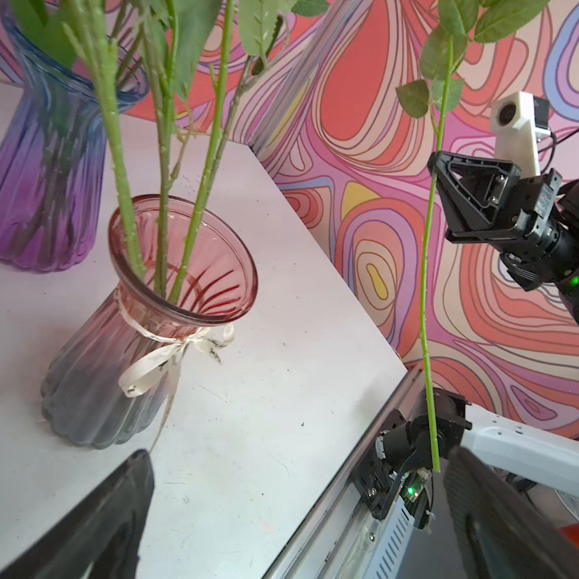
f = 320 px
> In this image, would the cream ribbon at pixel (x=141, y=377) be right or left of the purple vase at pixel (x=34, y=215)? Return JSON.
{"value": "right"}
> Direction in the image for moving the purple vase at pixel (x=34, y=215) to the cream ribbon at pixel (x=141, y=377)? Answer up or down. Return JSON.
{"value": "down"}
